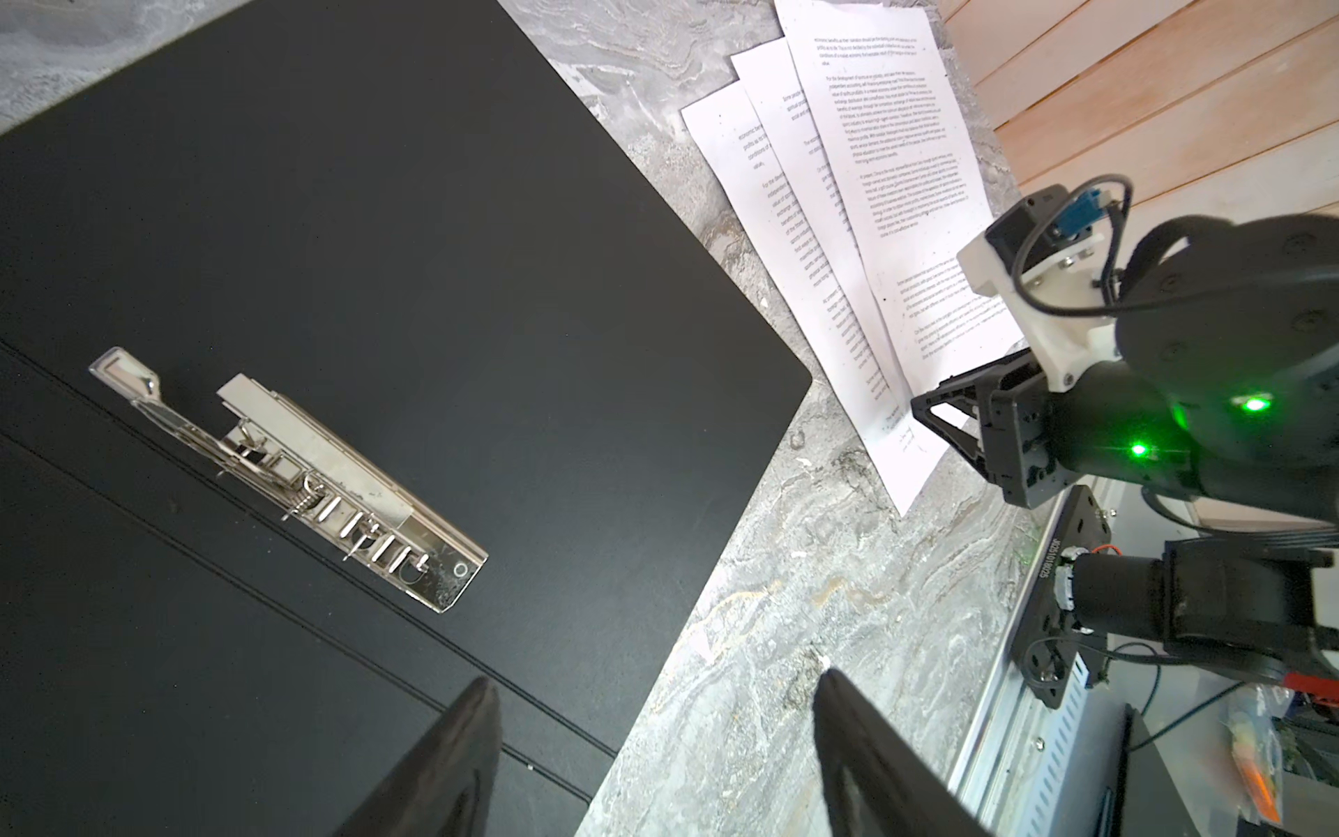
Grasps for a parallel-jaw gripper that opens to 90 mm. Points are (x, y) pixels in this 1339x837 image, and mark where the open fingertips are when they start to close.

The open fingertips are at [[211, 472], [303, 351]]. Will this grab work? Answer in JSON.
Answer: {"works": true}

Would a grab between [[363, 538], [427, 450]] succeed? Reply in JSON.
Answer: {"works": false, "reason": "slips"}

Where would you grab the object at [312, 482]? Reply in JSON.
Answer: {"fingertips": [[238, 497], [367, 395]]}

